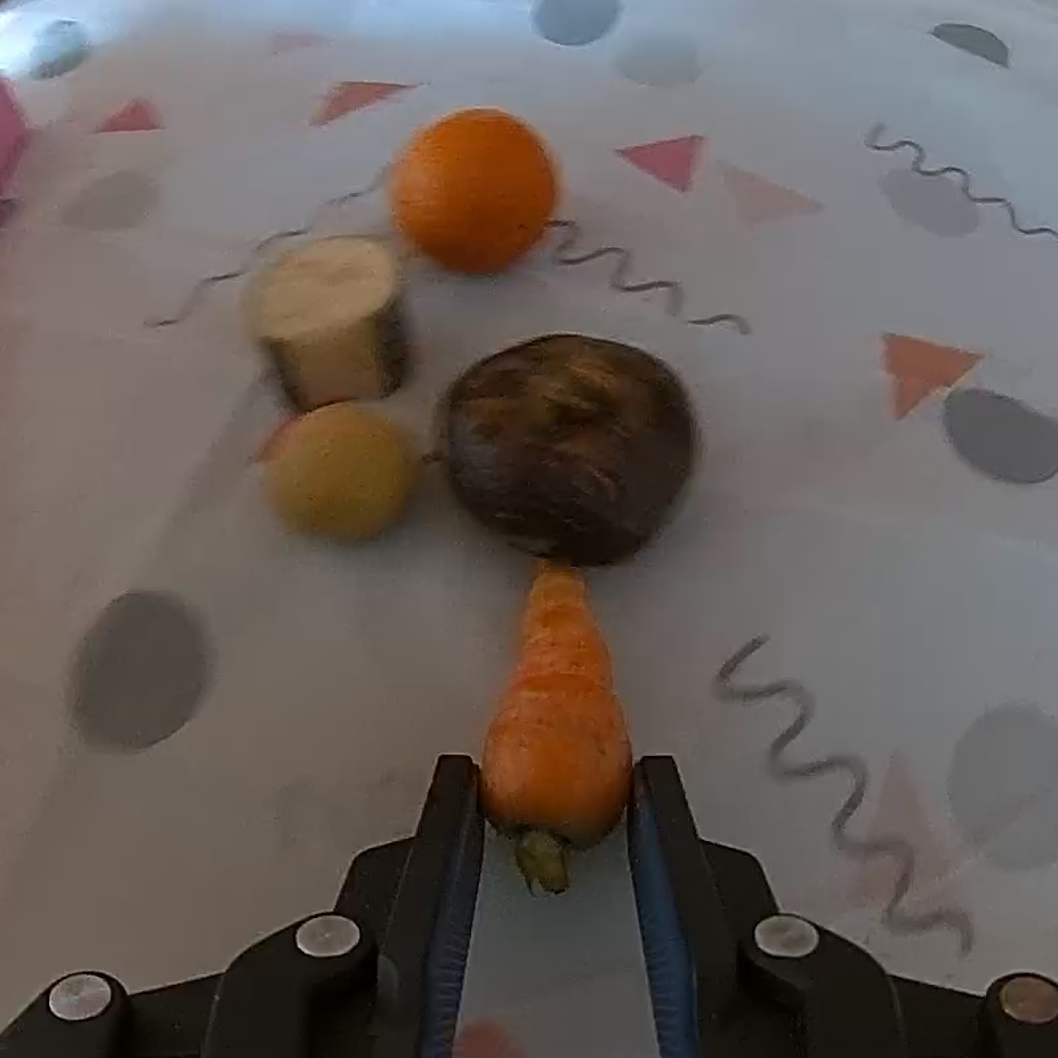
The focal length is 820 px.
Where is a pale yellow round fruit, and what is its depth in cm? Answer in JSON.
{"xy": [341, 470], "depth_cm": 14.0}
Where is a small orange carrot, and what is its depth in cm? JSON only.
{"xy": [555, 709], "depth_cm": 11.3}
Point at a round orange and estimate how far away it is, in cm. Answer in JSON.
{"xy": [473, 186], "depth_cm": 16.3}
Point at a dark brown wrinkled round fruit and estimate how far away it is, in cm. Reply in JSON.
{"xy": [568, 449], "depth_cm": 13.6}
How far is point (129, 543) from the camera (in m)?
0.152
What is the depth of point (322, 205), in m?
0.200
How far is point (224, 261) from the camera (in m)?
0.191
